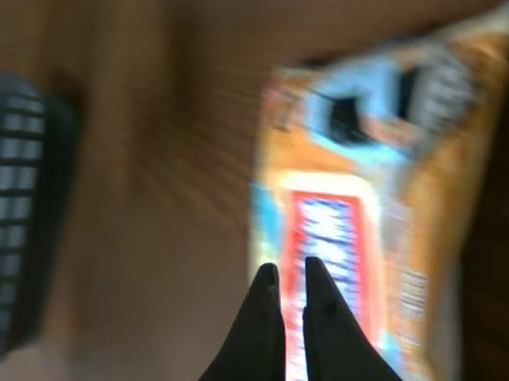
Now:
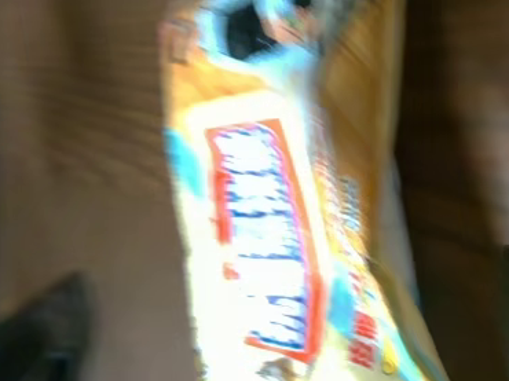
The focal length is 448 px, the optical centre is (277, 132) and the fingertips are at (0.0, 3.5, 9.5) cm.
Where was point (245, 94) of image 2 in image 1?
[335, 172]
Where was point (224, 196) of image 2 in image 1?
[296, 253]
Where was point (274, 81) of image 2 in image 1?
[363, 169]
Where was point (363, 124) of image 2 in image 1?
[438, 227]
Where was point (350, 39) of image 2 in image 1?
[439, 153]
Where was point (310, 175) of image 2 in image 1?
[380, 256]
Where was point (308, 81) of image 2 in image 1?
[395, 179]
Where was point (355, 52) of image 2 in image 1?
[441, 166]
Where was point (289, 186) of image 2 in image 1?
[359, 260]
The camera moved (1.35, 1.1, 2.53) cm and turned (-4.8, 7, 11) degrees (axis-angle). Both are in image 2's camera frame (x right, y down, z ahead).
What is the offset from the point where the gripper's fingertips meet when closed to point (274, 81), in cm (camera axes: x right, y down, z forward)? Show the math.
Match in image 1: (363, 169)
Lens distortion: small
With the camera's turn undone = (363, 169) rotated by (4.8, -7, -11) degrees = (309, 120)
Disparity in y = 120 − 81 = 39 px
Pixels from centre = 120 − 132 = -12 px
Depth = (focal length × move down − pixels from centre × move ahead) ÷ disparity = (448 × 1.1 − (-12) × 2.53) ÷ 39 = (492.8 − (-30.36)) ÷ 39 = 523.16 ÷ 39 = 13.4 cm
Right of the camera = (x − centre x) × depth ÷ focal length = (274 − 277) × 13.4 ÷ 448 = -0.1 cm
Down from the camera = (y − centre y) × depth ÷ focal length = (81 − 132) × 13.4 ÷ 448 = -1.5 cm
From the fingertips = (right, down, depth) − fingertips = (-0.1, -1.5, 13.4) − (0.0, 3.5, 9.5) = (-0.1, -5.0, 3.9) cm
Would closing now pinch that exact spot? no
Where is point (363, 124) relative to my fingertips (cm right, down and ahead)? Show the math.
Match in image 1: (438, 227)
Lens distortion: small
With the camera's turn undone = (438, 227) rotated by (4.8, -7, -11) degrees = (388, 160)
Disparity in y = 160 − 124 = 36 px
Pixels from centre = 160 − 132 = 28 px
Depth = (focal length × move down − pixels from centre × move ahead) ÷ disparity = (448 × 1.1 − 28 × 2.53) ÷ 36 = (492.8 − 70.84) ÷ 36 = 421.96 ÷ 36 = 11.7 cm
Right of the camera = (x − centre x) × depth ÷ focal length = (363 − 277) × 11.7 ÷ 448 = 2.2 cm
Down from the camera = (y − centre y) × depth ÷ focal length = (124 − 132) × 11.7 ÷ 448 = -0.2 cm
From the fingertips = (right, down, depth) − fingertips = (2.2, -0.2, 11.7) − (0.0, 3.5, 9.5) = (2.2, -3.7, 2.2) cm
Would closing now pinch that exact spot? no
